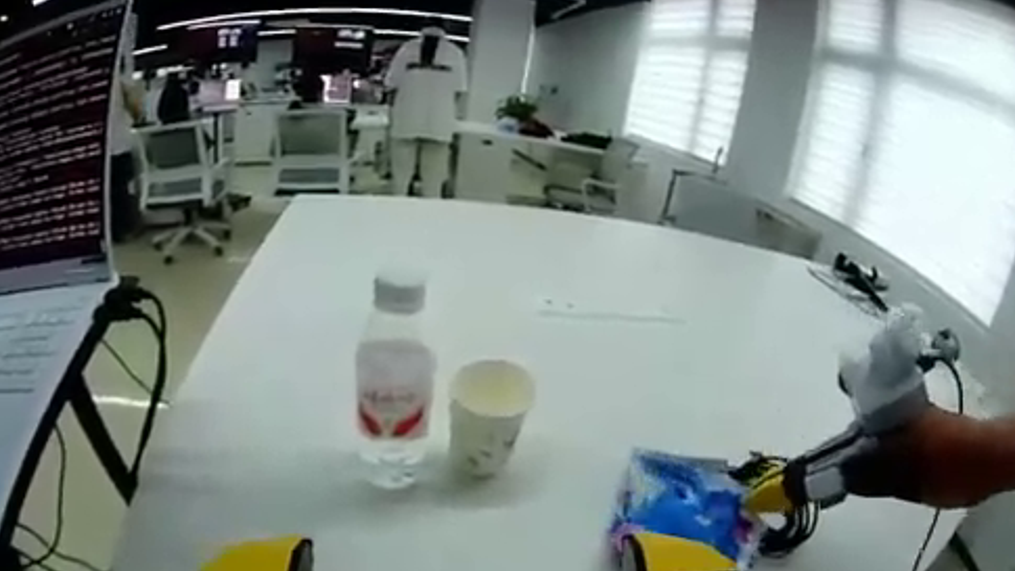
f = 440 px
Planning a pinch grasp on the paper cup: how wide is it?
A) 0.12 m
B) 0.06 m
B

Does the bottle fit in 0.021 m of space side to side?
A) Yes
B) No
B

